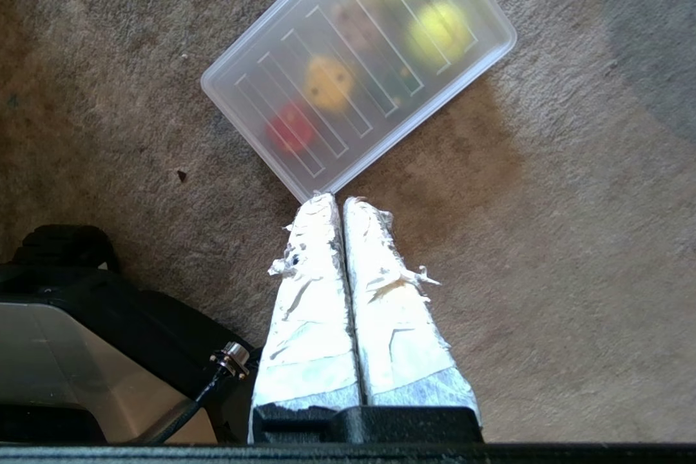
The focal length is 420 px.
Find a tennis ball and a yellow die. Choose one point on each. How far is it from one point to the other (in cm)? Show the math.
Tennis ball: pixel (437, 29), depth ≈ 42.1 cm
Yellow die: pixel (328, 83), depth ≈ 44.4 cm
Gap in the image plane ≈ 12.0 cm
Depth gap = 44.4 - 42.1 = 2.3 cm
Straight-line distance = √(gap in the image plane² + depth gap²) = √(12.0² + 2.3²) = 12.2 cm
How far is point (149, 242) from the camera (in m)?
0.57
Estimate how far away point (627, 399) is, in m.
0.59
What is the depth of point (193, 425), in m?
0.36
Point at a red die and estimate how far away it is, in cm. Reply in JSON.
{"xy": [290, 127], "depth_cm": 45.6}
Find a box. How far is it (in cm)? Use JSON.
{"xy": [403, 129], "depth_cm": 43.1}
